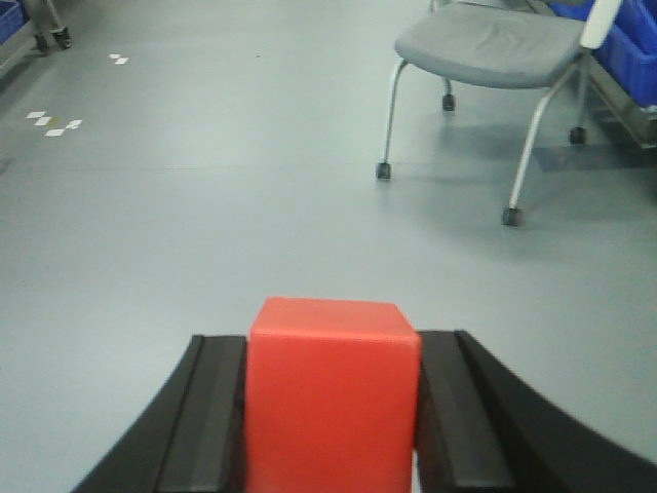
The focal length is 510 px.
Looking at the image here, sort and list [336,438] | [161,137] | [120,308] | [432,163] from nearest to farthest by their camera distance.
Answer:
1. [336,438]
2. [120,308]
3. [432,163]
4. [161,137]

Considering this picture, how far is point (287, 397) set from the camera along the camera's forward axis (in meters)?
0.104

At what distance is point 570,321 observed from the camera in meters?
1.196

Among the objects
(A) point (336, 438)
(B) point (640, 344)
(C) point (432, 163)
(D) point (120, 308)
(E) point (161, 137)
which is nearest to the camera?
(A) point (336, 438)

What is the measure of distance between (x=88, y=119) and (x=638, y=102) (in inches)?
77.60

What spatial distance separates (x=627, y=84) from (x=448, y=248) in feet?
2.267

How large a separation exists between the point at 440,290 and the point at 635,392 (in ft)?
1.516

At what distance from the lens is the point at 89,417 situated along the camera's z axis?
1.146 m

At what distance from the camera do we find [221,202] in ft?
5.366

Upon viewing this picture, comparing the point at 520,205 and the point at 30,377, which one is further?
the point at 520,205

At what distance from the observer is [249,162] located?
1.781 meters

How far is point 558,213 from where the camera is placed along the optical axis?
145.0 cm

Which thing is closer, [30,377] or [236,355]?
[236,355]

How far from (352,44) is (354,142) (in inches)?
31.92

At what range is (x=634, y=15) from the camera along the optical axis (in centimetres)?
137.5

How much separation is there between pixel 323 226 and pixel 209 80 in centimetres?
112.1

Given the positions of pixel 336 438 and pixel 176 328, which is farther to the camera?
pixel 176 328

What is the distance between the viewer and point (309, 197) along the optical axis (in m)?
1.612

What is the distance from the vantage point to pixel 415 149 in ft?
5.695

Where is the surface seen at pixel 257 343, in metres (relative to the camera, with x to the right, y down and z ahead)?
(-0.014, 0.023, 0.103)

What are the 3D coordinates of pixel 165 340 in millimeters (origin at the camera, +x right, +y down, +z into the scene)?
(-402, 276, 1275)

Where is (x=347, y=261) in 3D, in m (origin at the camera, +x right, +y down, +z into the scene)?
(0.057, 0.086, 1.404)

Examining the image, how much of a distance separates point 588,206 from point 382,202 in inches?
22.99
